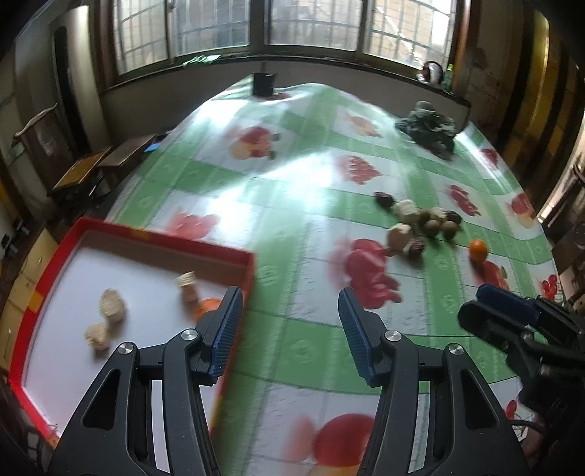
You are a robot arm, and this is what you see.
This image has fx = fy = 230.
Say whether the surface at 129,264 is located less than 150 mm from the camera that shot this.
No.

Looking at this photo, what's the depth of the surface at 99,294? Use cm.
It's 17.4 cm away.

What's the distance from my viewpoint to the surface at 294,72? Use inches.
Around 40.7 in.

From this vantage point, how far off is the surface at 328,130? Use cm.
Somewhere near 42.6 cm.

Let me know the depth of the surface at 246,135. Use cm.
I'd estimate 36.2 cm.

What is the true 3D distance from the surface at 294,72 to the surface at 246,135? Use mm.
My estimate is 1032 mm.

